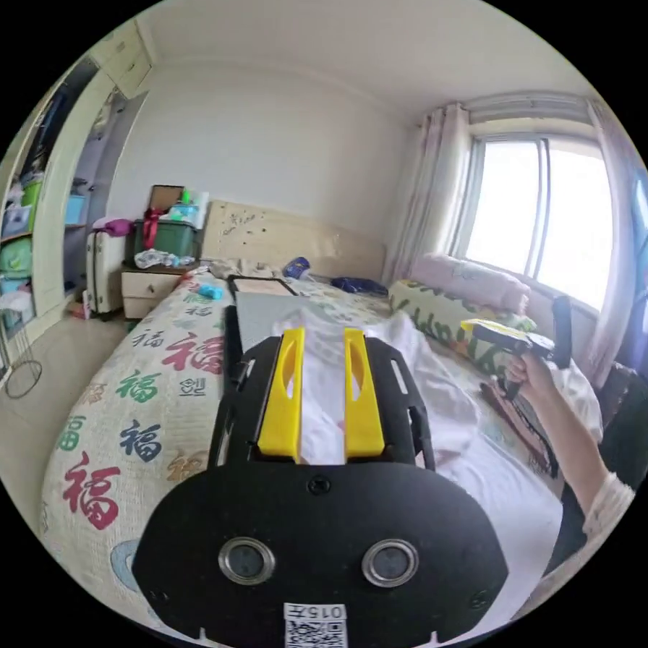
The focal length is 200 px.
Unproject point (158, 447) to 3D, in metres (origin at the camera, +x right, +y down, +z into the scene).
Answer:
(-0.511, 0.377, 0.429)

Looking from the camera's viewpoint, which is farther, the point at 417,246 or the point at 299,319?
the point at 417,246

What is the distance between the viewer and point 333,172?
11.619ft

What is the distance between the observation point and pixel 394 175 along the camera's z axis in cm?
393.9

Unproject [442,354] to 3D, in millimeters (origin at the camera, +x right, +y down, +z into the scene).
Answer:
(1112, 286, 1718)

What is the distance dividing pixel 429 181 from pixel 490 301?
299.7 cm

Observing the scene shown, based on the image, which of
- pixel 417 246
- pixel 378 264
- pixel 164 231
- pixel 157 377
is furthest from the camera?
pixel 378 264

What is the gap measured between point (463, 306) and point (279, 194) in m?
3.597

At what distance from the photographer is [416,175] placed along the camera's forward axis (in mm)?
3428

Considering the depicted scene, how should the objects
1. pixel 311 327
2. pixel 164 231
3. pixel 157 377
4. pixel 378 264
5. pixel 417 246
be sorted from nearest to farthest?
pixel 157 377, pixel 311 327, pixel 164 231, pixel 417 246, pixel 378 264

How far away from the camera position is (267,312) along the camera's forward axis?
1.740 metres

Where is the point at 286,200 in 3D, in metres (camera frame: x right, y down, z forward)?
(-0.727, -2.368, 3.474)

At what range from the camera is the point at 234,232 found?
3245 mm

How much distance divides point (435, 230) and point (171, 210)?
448.2cm

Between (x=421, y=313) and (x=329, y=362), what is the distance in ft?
5.353

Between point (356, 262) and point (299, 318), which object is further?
point (356, 262)

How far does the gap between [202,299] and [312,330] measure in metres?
1.115

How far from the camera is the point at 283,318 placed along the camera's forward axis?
1.689 m

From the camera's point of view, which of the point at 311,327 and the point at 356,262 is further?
the point at 356,262

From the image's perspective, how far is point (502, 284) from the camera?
1.604 metres

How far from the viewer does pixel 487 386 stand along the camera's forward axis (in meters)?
1.107

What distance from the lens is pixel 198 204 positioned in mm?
2799

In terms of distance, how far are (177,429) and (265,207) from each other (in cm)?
383.7
